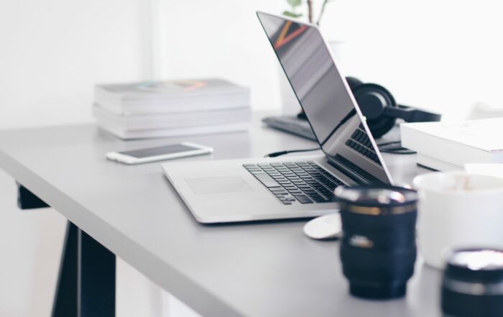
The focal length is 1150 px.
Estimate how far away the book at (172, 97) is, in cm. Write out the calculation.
Endpoints: (93, 100), (249, 93)
Actual size ~ 33.4 cm
Apparent size = sqrt((249 - 93)**2 + (100 - 93)**2) = 156 px
Depth = focal length * actual size / apparent size = 1150 * 33.4 / 156 = 246.2 cm
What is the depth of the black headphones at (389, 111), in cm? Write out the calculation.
Endpoints: (347, 76), (438, 121)
Actual size ~ 19.0 cm
Apparent size = sqrt((438 - 347)**2 + (121 - 76)**2) = 102 px
Depth = focal length * actual size / apparent size = 1150 * 19.0 / 102 = 214.2 cm
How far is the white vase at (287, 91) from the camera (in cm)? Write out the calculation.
Endpoints: (344, 42), (281, 106)
Actual size ~ 20.9 cm
Apparent size = sqrt((344 - 281)**2 + (106 - 42)**2) = 90 px
Depth = focal length * actual size / apparent size = 1150 * 20.9 / 90 = 267.1 cm
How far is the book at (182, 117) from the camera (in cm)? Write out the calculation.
Endpoints: (93, 115), (250, 120)
Actual size ~ 33.3 cm
Apparent size = sqrt((250 - 93)**2 + (120 - 115)**2) = 157 px
Depth = focal length * actual size / apparent size = 1150 * 33.3 / 157 = 243.9 cm
